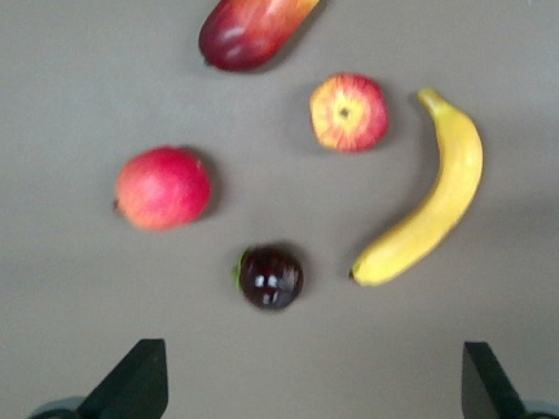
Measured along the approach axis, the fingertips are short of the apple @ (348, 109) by 26 centimeters.
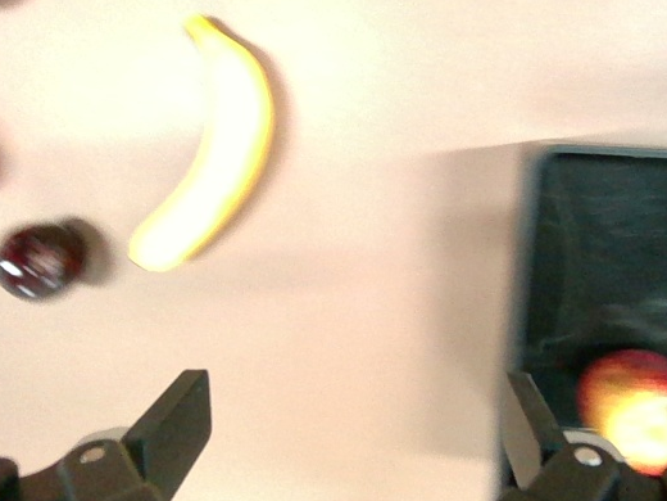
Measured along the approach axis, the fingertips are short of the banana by 18 centimeters.
